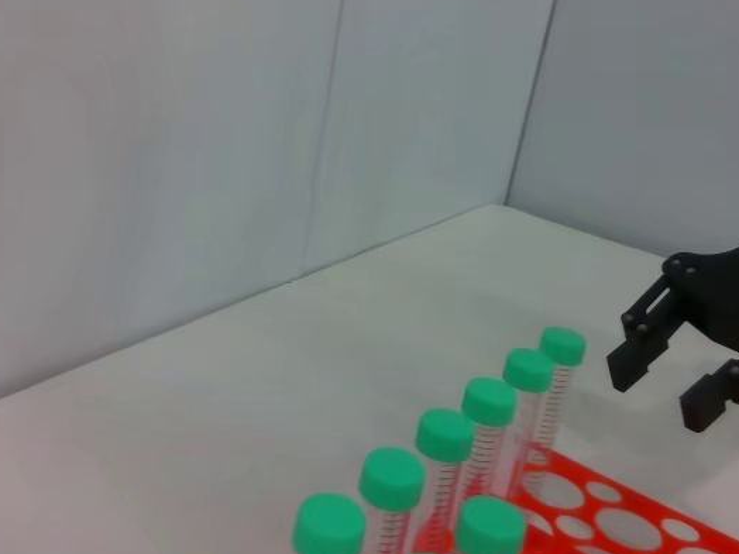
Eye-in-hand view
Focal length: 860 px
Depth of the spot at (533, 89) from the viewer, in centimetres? Looks like 97.4 centimetres.
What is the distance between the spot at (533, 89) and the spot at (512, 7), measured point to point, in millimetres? Approximately 137 millimetres.
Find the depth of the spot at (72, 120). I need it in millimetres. Looks like 461 millimetres.
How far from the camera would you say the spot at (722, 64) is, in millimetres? Roughly 856 millimetres.
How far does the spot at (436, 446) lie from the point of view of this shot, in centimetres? 31.2 centimetres or so.
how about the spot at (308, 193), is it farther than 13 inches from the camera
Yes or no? Yes.
